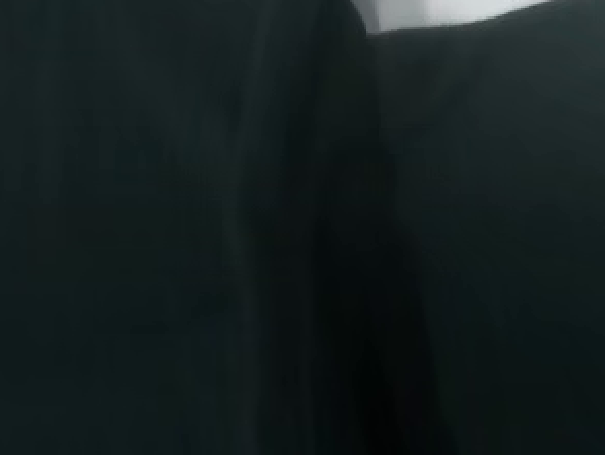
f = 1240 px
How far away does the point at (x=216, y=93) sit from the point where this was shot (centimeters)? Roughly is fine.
The camera sees the point at (x=216, y=93) at a depth of 28 centimetres.

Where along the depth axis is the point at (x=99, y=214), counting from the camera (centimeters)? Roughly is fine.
The point at (x=99, y=214) sits 30 centimetres from the camera.

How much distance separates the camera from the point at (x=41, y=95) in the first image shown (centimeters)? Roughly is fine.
The depth of the point at (x=41, y=95) in the first image shown is 32 centimetres.

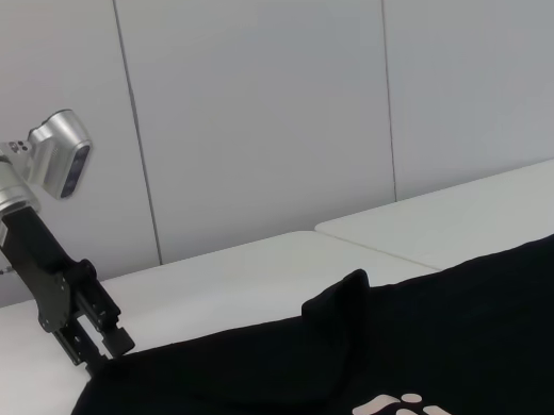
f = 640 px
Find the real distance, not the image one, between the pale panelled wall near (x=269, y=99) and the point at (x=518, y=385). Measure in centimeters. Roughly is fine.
In the real scene, the pale panelled wall near (x=269, y=99) and the point at (x=518, y=385) are separated by 57 centimetres, point to point.

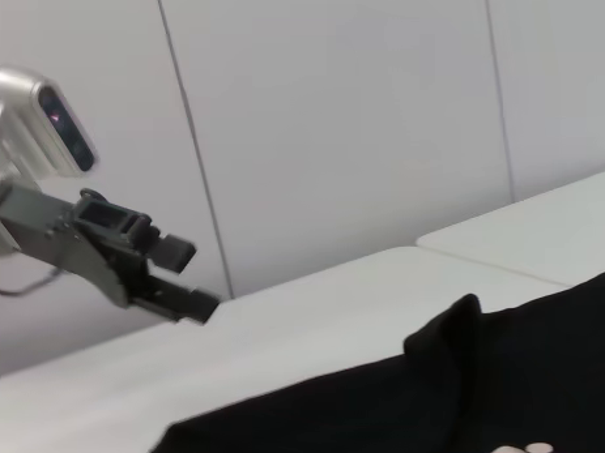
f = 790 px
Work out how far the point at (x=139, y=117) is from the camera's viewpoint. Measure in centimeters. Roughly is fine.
Measured from the camera, the point at (x=139, y=117) is 85 centimetres away.

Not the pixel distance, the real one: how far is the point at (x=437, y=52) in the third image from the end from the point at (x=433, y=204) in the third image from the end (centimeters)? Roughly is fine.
The distance from the point at (x=437, y=52) in the third image from the end to the point at (x=433, y=204) in the third image from the end is 3 centimetres.

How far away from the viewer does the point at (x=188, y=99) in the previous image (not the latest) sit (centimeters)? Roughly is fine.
The depth of the point at (x=188, y=99) in the previous image (not the latest) is 87 centimetres.

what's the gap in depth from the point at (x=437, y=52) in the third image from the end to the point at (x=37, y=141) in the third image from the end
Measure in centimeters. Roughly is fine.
The offset in depth of the point at (x=37, y=141) in the third image from the end relative to the point at (x=437, y=52) in the third image from the end is 7 centimetres.

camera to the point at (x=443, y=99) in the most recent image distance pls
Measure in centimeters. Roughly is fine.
The depth of the point at (x=443, y=99) in the most recent image is 96 centimetres.

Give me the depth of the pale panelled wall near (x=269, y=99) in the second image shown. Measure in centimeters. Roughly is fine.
The depth at the pale panelled wall near (x=269, y=99) in the second image shown is 92 centimetres.

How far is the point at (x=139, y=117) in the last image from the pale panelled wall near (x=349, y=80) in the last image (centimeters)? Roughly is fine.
Between the point at (x=139, y=117) in the last image and the pale panelled wall near (x=349, y=80) in the last image, the distance is 24 centimetres.

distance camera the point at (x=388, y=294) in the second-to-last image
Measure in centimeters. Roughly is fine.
The distance from the camera to the point at (x=388, y=294) in the second-to-last image comes out to 63 centimetres.

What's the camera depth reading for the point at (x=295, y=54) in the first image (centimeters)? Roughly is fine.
The point at (x=295, y=54) in the first image appears at a camera distance of 26 centimetres.

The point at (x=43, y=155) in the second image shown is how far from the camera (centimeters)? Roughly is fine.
The point at (x=43, y=155) in the second image shown sits 59 centimetres from the camera.

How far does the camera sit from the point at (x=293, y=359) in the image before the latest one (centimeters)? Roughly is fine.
The point at (x=293, y=359) in the image before the latest one lies at roughly 52 centimetres from the camera.

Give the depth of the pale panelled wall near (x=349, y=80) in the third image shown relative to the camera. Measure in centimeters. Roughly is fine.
The pale panelled wall near (x=349, y=80) in the third image shown lies at roughly 92 centimetres from the camera.

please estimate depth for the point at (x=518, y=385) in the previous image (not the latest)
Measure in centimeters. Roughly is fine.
The distance from the camera to the point at (x=518, y=385) in the previous image (not the latest) comes out to 45 centimetres.

